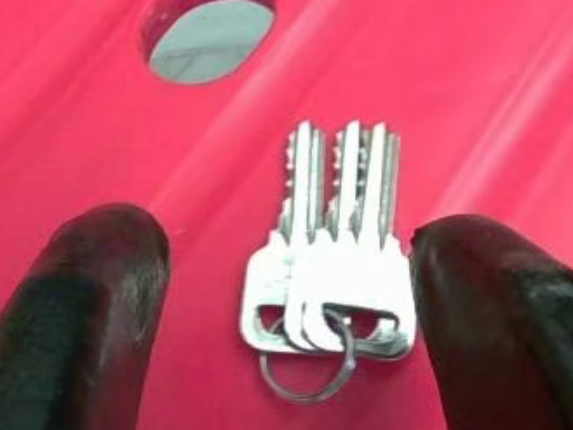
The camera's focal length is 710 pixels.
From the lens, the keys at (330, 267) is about 0.116 m away.
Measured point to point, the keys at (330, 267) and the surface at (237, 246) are 0.019 m apart.
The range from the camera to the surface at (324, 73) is 0.139 m.
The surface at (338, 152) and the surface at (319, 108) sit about 0.012 m from each other.
